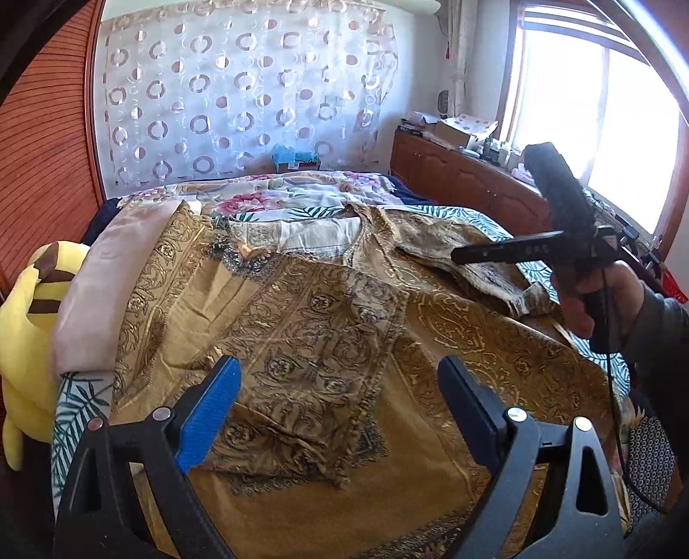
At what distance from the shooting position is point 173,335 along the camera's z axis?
175 mm

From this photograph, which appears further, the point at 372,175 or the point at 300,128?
the point at 300,128

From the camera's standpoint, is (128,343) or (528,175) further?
(528,175)

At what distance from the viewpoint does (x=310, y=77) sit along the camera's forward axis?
149.6 cm

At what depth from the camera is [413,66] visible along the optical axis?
64.78 inches

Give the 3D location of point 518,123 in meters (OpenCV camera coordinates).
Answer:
(1.290, -1.160, 1.405)

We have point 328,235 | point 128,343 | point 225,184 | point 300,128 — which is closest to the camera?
point 128,343

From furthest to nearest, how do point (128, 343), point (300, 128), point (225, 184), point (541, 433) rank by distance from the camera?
point (300, 128) > point (225, 184) > point (128, 343) > point (541, 433)

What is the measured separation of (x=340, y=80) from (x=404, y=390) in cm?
207.6

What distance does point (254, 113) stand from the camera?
1.53 meters

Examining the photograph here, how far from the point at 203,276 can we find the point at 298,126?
186.7 cm

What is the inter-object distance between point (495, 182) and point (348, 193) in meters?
0.88

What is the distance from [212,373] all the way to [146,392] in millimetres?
110

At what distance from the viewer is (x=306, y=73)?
4.818 feet

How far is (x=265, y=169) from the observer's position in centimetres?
181.5

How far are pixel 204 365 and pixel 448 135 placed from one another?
1.97 m

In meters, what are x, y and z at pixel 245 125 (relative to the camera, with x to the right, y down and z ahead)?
(-0.687, -1.095, 1.561)

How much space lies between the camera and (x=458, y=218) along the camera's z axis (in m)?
0.46

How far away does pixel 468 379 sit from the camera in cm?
8.4

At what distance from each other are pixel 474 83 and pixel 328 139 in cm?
129.3

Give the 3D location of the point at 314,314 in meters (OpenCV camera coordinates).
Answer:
(-0.026, 0.031, 0.231)

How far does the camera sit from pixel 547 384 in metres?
0.19

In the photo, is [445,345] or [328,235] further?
[328,235]
